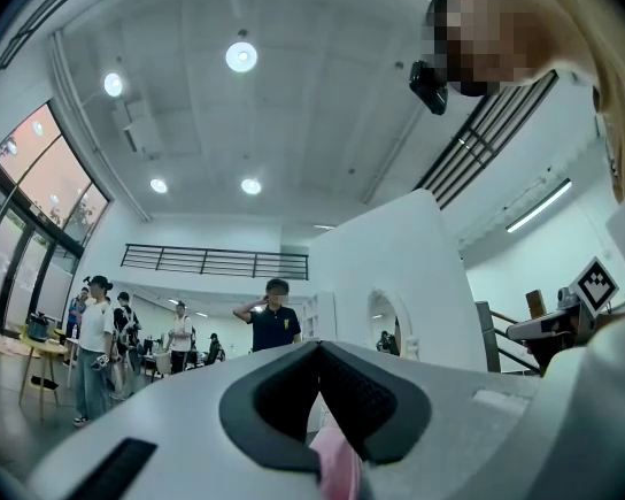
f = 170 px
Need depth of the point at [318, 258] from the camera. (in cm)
Maybe 373.5 cm.
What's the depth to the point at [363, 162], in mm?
Approximately 4561 mm.
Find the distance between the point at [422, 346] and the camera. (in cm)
Close to 83.0 cm.
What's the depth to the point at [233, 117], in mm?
Roughly 3262 mm from the viewpoint.
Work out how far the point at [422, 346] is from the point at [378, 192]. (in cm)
Close to 529.9 cm.
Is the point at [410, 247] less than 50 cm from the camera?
no
